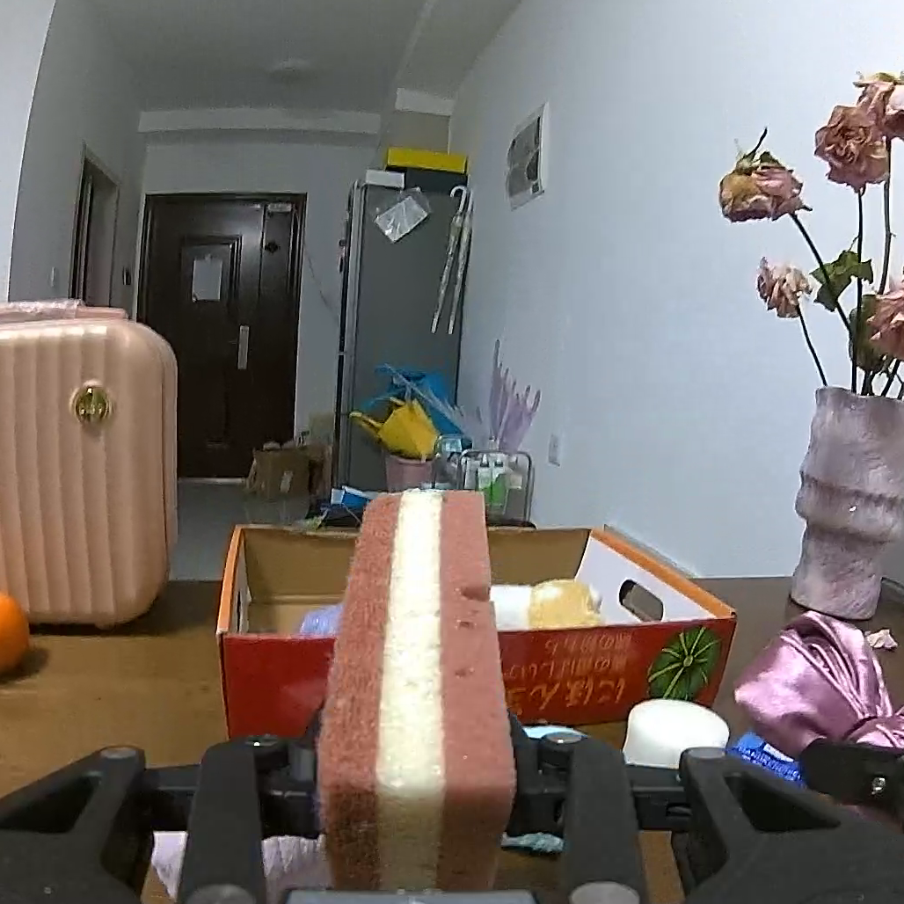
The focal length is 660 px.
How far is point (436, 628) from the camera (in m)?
0.128
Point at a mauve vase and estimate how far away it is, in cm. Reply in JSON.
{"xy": [855, 499], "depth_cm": 56.9}
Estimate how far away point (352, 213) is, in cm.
281.1
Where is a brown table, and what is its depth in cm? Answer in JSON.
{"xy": [85, 701], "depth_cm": 38.2}
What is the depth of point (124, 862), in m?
0.075
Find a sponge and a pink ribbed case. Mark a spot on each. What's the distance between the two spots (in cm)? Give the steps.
Sponge: at (415, 701), depth ~ 11.0 cm
Pink ribbed case: at (6, 472), depth ~ 41.8 cm
Gap across the image ~ 31.4 cm
Depth gap = 41.8 - 11.0 = 30.8 cm
Distance = sqrt(gap across the image**2 + depth gap**2) = sqrt(31.4**2 + 30.8**2) = 44.0 cm
